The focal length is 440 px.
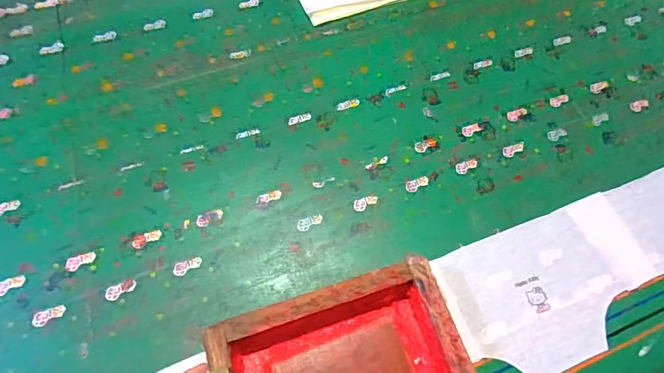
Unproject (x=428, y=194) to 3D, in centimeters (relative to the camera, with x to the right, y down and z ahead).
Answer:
(13.0, 1.0, 58.9)

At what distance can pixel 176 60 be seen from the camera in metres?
0.674

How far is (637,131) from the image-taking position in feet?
2.074

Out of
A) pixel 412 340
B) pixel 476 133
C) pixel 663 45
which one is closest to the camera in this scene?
pixel 412 340

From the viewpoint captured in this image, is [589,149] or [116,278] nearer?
[116,278]

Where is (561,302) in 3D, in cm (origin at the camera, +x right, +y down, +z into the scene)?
(27.4, 13.8, 52.7)

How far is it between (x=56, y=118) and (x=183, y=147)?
0.183 meters

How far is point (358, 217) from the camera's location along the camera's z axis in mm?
575

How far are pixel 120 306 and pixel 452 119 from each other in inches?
19.31

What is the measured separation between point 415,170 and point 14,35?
2.105ft

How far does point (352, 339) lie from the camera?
1.670 ft

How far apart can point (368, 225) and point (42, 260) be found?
15.33 inches

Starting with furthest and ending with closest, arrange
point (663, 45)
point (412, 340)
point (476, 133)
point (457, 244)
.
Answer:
point (663, 45)
point (476, 133)
point (457, 244)
point (412, 340)

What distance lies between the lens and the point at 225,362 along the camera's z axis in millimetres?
461

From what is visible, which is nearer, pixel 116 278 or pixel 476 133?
pixel 116 278

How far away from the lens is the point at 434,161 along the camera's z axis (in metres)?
0.608

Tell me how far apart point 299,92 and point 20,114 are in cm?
38.7

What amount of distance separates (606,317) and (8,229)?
72.7 centimetres

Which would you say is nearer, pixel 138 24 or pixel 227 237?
pixel 227 237

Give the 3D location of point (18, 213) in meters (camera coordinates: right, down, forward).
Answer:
(-0.389, 0.032, 0.575)

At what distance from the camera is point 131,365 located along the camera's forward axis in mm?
503

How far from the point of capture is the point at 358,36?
0.699 m

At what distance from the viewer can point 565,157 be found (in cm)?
60.7
